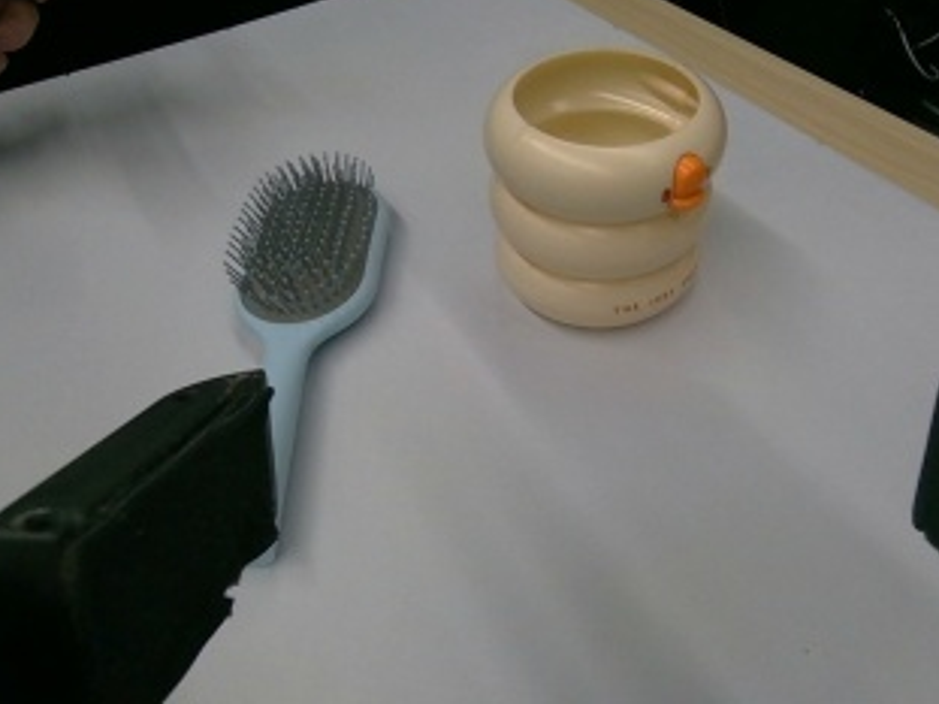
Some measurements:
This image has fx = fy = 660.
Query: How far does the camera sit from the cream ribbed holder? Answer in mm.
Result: around 325 millimetres
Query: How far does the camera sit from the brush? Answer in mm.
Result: around 334 millimetres
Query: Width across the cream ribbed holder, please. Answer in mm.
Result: around 94 millimetres
